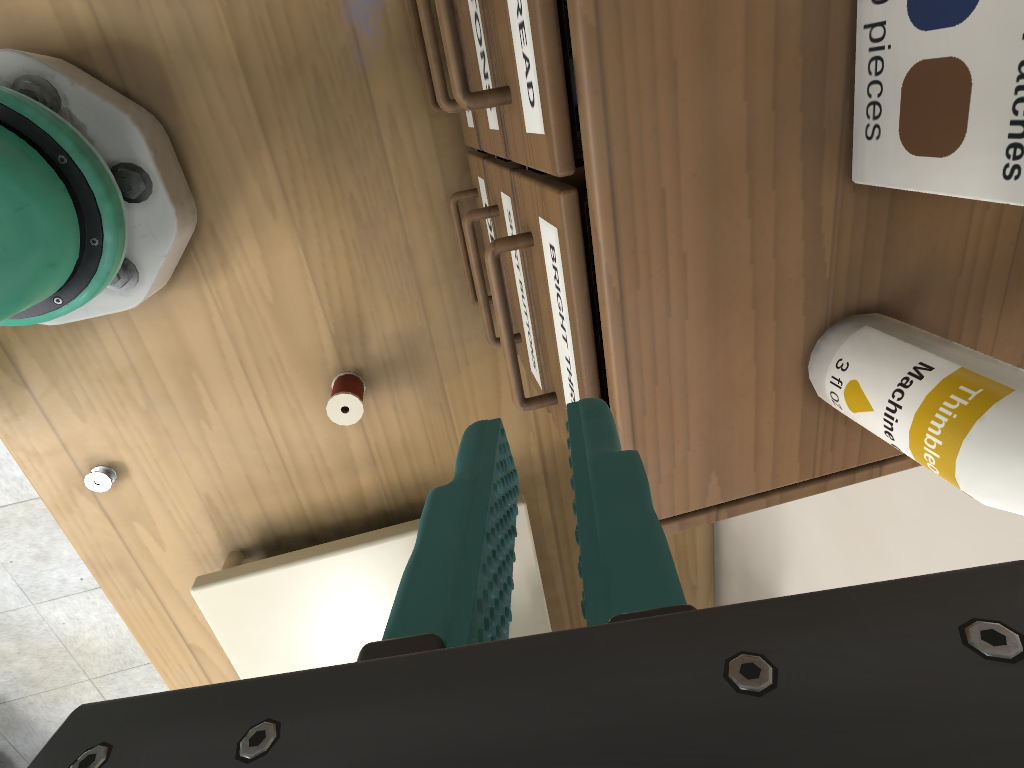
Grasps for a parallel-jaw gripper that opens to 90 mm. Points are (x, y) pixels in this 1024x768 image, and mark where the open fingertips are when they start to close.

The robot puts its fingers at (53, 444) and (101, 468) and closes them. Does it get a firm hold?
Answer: No

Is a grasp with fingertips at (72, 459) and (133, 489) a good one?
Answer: Yes

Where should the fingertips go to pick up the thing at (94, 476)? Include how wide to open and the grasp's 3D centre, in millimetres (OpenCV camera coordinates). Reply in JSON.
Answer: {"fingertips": [[79, 463], [125, 487]], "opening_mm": 41, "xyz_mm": [-362, 81, 504]}

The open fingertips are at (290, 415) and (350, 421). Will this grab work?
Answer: No

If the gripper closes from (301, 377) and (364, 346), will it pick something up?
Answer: No

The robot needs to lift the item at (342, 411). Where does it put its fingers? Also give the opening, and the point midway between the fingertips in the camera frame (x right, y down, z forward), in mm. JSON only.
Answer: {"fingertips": [[317, 389], [377, 397]], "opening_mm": 51, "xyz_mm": [-144, 8, 499]}

